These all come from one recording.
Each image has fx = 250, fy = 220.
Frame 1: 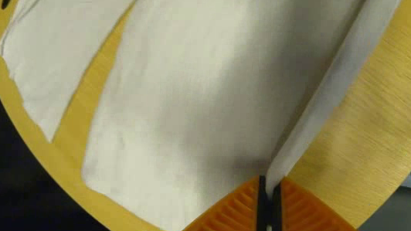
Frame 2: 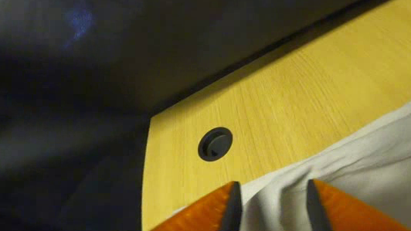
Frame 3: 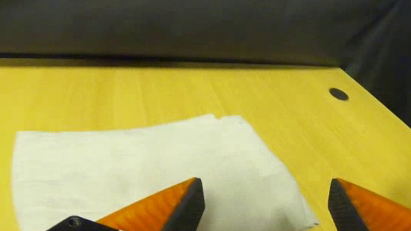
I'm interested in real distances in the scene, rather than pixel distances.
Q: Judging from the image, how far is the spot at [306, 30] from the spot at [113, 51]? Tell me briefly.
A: Approximately 40.3 cm.
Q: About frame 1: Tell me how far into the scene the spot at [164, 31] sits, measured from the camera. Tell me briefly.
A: Looks like 16.9 cm.
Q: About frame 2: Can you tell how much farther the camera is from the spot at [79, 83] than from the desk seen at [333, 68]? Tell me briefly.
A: Close to 7.0 cm.
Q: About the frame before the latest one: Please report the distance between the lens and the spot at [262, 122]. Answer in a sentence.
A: Its depth is about 29.7 cm.
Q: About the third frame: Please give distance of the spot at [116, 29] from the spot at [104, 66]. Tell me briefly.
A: About 10.1 cm, straight-line.
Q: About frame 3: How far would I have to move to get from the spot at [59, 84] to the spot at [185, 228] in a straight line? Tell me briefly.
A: Estimated: 38.4 cm.
